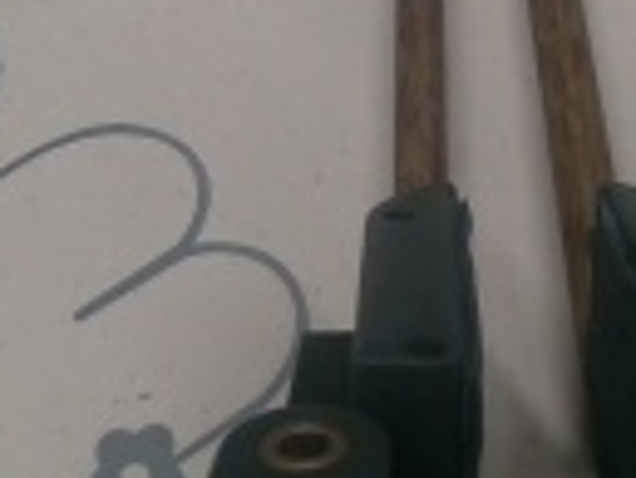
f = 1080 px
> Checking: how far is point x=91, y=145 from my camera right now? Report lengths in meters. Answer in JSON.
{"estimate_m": 0.146}
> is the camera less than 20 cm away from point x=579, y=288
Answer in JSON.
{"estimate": true}
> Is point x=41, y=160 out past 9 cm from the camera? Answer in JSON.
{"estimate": true}
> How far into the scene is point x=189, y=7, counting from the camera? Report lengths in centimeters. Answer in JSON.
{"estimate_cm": 15.4}
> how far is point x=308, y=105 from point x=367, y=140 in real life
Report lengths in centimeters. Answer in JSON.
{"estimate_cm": 1.0}
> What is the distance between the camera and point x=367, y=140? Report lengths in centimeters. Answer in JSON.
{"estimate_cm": 14.1}
